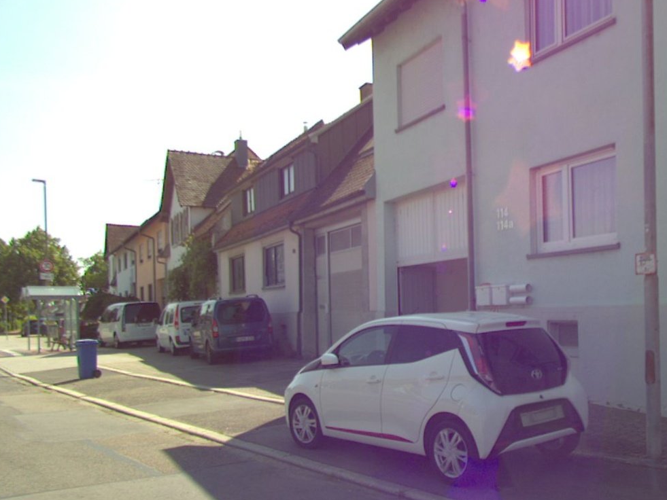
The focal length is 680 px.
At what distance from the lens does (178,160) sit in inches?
1385

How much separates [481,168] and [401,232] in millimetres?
3448

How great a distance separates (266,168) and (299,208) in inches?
230

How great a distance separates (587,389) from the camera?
611 cm

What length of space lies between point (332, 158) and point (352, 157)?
2.17 m

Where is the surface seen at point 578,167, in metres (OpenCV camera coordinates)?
(3.58, -1.19, 9.64)

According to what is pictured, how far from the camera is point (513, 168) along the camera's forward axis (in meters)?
10.6

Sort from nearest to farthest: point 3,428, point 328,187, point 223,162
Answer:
point 3,428
point 328,187
point 223,162

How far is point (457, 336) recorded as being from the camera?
5.83m

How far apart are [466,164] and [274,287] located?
35.2 ft

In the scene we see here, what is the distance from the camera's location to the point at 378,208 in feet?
48.9

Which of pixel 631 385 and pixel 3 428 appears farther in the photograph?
pixel 3 428

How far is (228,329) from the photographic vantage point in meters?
19.0

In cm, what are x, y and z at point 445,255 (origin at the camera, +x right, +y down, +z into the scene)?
(262, 11, 1554)

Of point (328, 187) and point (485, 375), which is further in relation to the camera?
point (328, 187)

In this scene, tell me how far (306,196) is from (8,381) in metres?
8.01

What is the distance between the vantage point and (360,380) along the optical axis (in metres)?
6.73

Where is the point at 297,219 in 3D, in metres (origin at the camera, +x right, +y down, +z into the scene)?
(-0.95, -0.81, 19.51)

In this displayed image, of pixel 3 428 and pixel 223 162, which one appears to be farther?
pixel 223 162

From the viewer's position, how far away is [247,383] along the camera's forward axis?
1224cm

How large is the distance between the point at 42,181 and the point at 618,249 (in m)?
33.8

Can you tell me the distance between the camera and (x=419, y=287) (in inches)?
584

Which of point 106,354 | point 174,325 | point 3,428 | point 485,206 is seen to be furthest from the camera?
point 174,325
